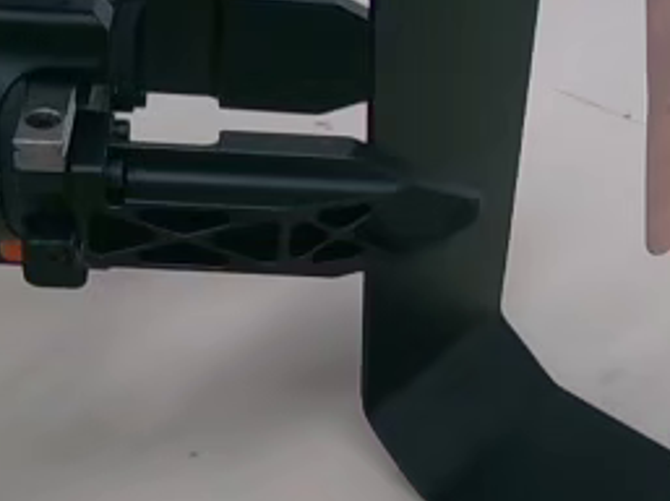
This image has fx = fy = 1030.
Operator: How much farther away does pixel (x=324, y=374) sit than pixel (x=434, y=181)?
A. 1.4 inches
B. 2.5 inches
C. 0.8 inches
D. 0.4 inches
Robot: B.
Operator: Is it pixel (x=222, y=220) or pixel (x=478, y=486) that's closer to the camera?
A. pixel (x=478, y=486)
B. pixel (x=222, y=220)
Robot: B.
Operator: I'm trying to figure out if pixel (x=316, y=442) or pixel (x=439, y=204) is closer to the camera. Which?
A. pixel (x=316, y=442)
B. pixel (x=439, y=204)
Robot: B.
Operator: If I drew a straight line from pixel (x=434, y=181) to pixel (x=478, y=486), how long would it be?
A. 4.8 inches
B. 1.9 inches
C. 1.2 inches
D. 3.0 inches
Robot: D.
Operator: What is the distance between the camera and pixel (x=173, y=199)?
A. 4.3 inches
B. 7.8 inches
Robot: B.
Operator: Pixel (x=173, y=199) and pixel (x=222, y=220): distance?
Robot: 0.4 inches
